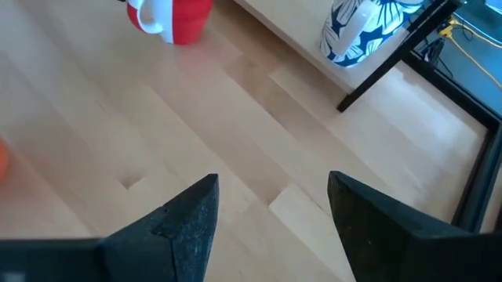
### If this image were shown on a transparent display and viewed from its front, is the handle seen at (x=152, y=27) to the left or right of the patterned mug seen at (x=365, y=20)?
Left

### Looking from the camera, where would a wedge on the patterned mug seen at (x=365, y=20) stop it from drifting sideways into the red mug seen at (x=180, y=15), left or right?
Left

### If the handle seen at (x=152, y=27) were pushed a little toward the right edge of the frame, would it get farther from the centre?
No

